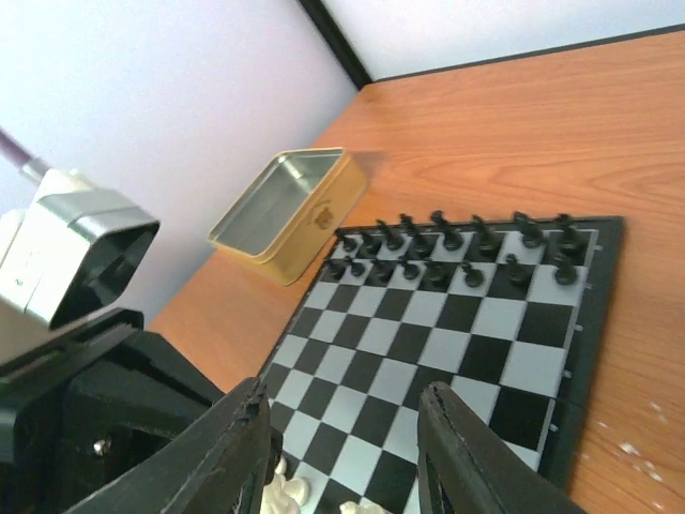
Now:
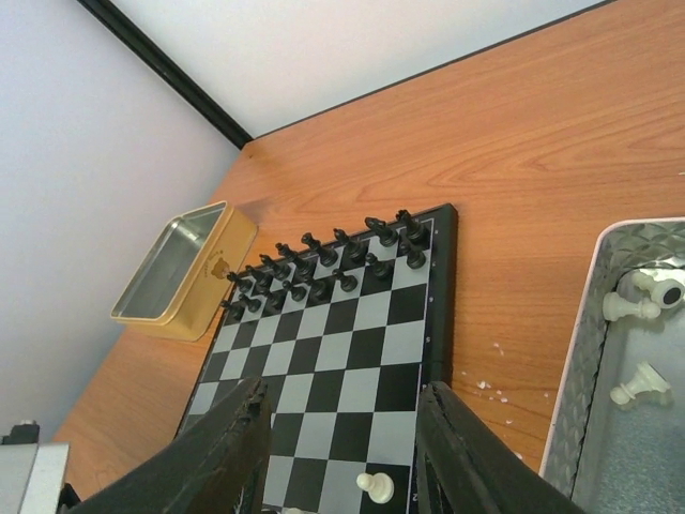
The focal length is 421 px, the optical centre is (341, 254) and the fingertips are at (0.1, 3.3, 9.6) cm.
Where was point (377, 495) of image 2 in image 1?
out of view
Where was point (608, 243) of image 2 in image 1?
out of view
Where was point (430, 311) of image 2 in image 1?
[577, 341]
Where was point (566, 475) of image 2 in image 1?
out of view
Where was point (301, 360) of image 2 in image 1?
[404, 346]
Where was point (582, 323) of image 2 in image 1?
out of view
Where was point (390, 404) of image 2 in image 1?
[506, 432]
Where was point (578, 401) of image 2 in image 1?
out of view
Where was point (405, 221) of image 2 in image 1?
[563, 227]
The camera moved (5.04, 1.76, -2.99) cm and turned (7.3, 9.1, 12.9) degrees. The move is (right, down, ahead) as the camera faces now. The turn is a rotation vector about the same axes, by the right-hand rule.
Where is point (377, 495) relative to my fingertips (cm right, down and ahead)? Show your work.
Same point in image 1: out of view, so can't triangulate
Depth: about 23.7 cm
Right of the camera = (x - centre x) * depth / focal length = (377 - 341) * 23.7 / 421 = 2.0 cm
Down from the camera = (y - centre y) * depth / focal length = (495 - 254) * 23.7 / 421 = 13.6 cm
From the fingertips = (right, down, depth) - fingertips = (2.0, 13.6, 23.7) - (0.1, 3.3, 9.6) = (1.9, 10.3, 14.1) cm
Between the fingers? no
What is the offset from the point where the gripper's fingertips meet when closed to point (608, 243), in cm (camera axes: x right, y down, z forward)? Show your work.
Same point in image 1: out of view, so can't triangulate
Depth: about 21.7 cm
Right of the camera = (x - centre x) * depth / focal length = (608 - 341) * 21.7 / 421 = 13.8 cm
Down from the camera = (y - centre y) * depth / focal length = (243 - 254) * 21.7 / 421 = -0.6 cm
From the fingertips = (right, down, depth) - fingertips = (13.8, -0.6, 21.7) - (0.1, 3.3, 9.6) = (13.7, -3.9, 12.1) cm
Between the fingers? no
